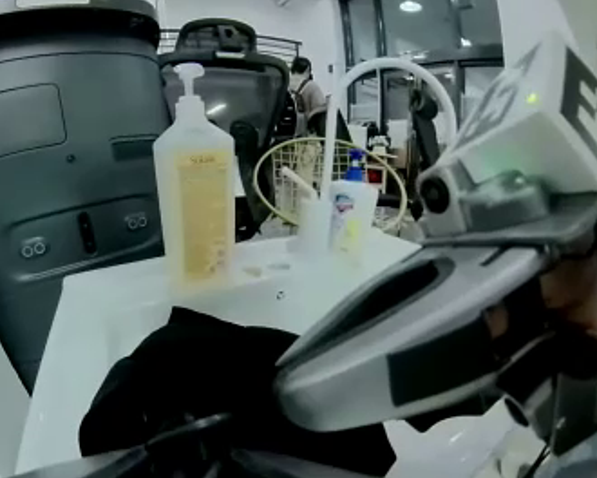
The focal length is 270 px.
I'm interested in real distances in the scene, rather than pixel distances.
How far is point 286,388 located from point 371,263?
50.9 centimetres

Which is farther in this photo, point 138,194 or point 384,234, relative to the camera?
point 384,234

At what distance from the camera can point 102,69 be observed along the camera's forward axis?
0.44 meters

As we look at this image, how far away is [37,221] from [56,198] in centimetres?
6.2

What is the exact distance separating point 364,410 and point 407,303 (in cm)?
4.0

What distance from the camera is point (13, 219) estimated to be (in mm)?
337

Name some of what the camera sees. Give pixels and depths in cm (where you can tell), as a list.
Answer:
- bag (207, 368)
- dark grey bin (35, 160): 36.0 cm

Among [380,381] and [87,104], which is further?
[87,104]

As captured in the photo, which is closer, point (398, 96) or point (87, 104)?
point (87, 104)

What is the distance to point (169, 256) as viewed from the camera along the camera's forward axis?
0.36m

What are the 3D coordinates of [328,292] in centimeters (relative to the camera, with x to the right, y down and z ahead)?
(5.5, 9.3, 50.6)

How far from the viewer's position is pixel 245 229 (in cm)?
113.9

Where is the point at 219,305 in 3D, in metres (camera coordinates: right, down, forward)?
(-0.114, 0.097, 0.393)

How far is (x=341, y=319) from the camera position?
126 mm

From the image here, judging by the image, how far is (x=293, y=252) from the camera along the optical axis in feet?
1.84

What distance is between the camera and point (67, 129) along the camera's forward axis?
40.2cm

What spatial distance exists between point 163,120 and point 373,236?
0.56 meters

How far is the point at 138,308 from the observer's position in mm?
317
